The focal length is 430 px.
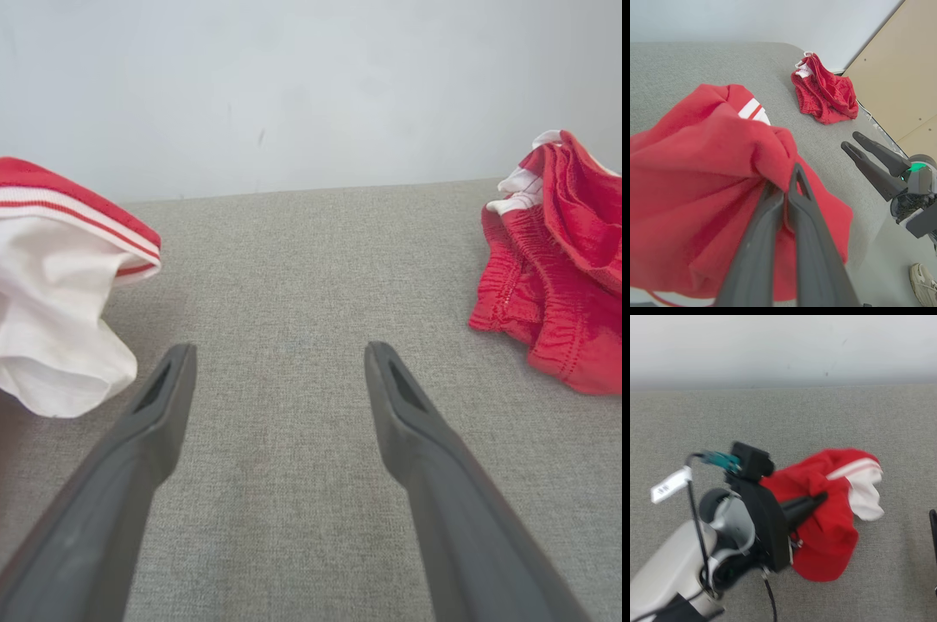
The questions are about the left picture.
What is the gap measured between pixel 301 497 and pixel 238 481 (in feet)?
0.088

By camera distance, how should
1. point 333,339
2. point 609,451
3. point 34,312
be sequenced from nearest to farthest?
point 34,312 < point 609,451 < point 333,339

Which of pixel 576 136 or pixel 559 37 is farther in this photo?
pixel 576 136

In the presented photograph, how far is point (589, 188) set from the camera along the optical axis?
8.16 inches

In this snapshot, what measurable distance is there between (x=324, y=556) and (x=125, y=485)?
0.111 meters

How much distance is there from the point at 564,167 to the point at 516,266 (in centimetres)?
5.4

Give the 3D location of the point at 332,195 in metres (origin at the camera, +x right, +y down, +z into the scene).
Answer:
(0.018, -0.100, 0.369)

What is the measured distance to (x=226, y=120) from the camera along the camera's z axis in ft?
1.572

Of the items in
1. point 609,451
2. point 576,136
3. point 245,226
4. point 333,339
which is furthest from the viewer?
point 576,136

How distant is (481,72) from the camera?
44.3 cm

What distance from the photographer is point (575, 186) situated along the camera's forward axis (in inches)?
8.36

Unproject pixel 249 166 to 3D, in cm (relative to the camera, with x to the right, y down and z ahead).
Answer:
(-7.6, -17.7, 51.7)

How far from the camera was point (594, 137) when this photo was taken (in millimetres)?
484

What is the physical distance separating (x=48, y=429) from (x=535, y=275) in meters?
0.247

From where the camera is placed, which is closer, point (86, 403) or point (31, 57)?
point (86, 403)

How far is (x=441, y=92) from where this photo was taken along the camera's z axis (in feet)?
1.499

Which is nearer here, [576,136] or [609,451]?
[609,451]

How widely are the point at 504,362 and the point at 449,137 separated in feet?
1.191

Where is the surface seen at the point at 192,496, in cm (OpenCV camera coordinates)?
(-4.8, 7.5, 17.0)

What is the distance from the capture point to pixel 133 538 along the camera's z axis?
6.9 cm

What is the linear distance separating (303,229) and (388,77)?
0.245 metres

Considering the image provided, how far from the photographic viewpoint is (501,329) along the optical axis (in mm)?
212

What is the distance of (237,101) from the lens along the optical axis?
466mm
